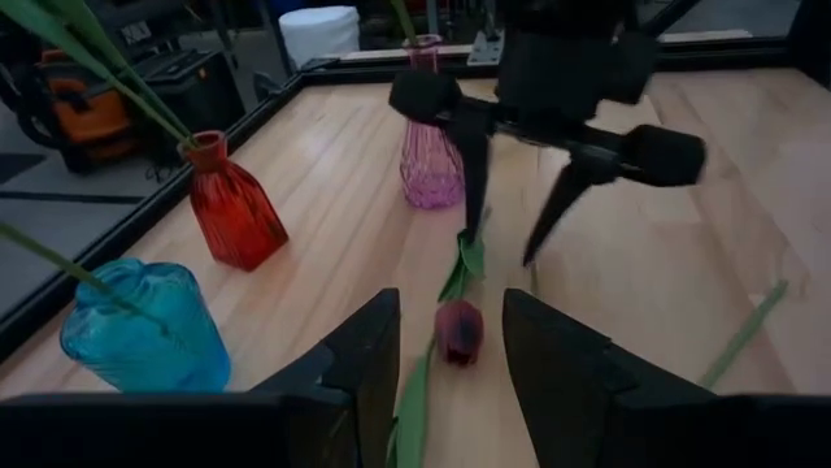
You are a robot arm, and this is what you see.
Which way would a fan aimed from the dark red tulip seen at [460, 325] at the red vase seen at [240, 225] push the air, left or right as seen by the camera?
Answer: left
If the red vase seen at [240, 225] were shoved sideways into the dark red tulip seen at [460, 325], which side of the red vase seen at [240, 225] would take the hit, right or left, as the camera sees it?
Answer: right
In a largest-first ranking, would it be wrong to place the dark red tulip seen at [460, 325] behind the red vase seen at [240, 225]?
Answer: no
